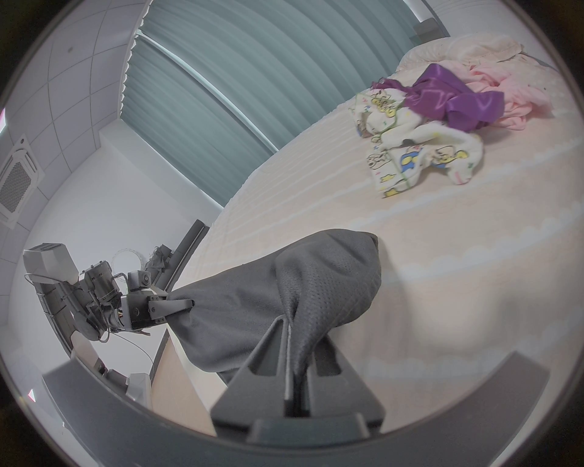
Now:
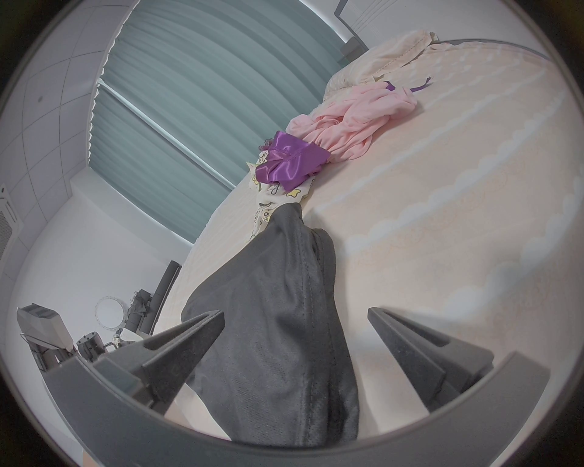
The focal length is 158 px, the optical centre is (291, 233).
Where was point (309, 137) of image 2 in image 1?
[473, 86]
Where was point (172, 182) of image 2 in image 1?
[209, 139]
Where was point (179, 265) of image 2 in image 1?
[205, 225]
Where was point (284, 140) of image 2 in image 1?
[447, 75]
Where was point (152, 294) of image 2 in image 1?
[173, 250]
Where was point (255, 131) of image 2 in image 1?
[310, 93]
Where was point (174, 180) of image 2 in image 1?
[212, 137]
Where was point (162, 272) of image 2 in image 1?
[186, 230]
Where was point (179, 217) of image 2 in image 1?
[212, 177]
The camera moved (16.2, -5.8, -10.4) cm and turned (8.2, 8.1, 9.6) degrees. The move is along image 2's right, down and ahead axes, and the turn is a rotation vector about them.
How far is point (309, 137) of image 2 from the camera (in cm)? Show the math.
Same point in image 1: (473, 86)
Lens distortion: too large to triangulate
Depth by eye ≈ 23.9 cm
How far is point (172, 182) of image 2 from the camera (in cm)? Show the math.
Same point in image 1: (209, 139)
Lens distortion: too large to triangulate
Depth by eye ≈ 169.3 cm
